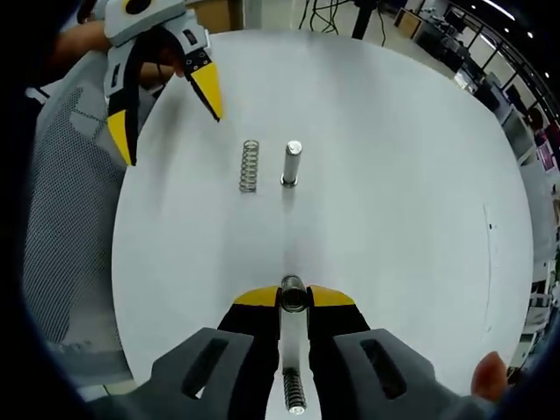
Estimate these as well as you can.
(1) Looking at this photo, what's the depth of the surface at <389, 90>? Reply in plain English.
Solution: The camera is separated from the surface at <389, 90> by 22.9 centimetres.
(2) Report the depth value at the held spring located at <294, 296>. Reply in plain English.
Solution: Seen from the camera, the held spring located at <294, 296> lies at a depth of 11.4 centimetres.
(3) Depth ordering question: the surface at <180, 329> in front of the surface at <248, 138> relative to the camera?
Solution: yes
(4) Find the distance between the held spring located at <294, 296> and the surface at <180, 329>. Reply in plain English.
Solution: The direct distance between the held spring located at <294, 296> and the surface at <180, 329> works out to 12.2 centimetres.
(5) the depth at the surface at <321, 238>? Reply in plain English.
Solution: The surface at <321, 238> sits 16.1 centimetres from the camera.
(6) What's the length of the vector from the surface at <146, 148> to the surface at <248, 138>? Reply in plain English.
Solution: The surface at <146, 148> and the surface at <248, 138> sit about 13.9 centimetres from each other.
